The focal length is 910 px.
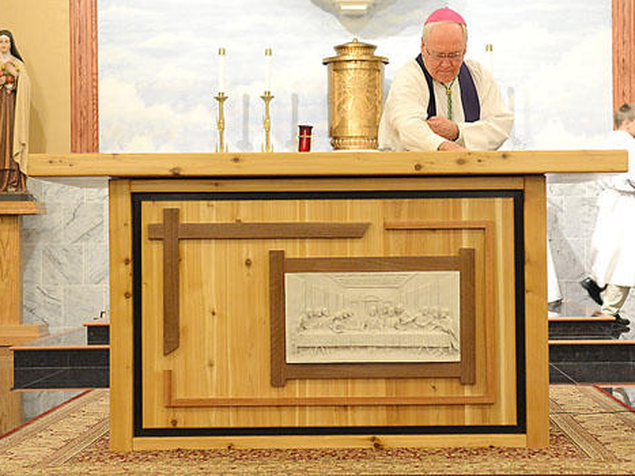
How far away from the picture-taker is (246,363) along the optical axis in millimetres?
3610

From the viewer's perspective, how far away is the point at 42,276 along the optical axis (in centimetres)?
912

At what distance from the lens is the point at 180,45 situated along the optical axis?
928 cm

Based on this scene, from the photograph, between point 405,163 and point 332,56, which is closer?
point 405,163

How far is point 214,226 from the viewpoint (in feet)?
11.9

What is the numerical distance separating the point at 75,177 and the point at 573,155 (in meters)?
1.95

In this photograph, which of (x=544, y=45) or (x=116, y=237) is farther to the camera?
(x=544, y=45)

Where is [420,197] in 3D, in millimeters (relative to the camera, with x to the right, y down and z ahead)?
(408, -159, 3598)

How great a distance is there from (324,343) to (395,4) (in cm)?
628

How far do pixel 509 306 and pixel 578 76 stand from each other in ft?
20.0

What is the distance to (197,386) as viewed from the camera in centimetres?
361

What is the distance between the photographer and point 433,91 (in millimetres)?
4332

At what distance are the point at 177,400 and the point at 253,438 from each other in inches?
13.2

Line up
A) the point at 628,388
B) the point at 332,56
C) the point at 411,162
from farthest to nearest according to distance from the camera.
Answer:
the point at 332,56 > the point at 628,388 > the point at 411,162

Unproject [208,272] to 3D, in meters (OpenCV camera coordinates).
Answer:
(-0.43, 0.14, 3.62)

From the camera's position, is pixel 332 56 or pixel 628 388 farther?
pixel 332 56

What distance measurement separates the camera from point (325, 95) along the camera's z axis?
9252 millimetres

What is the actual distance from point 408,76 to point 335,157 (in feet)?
3.12

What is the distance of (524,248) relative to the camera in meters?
3.56

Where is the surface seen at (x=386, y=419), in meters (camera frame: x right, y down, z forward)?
(0.27, 0.72, 3.60)

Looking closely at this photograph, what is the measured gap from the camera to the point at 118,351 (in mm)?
3599

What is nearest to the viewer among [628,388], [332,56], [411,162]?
[411,162]

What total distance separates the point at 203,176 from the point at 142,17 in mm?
6163
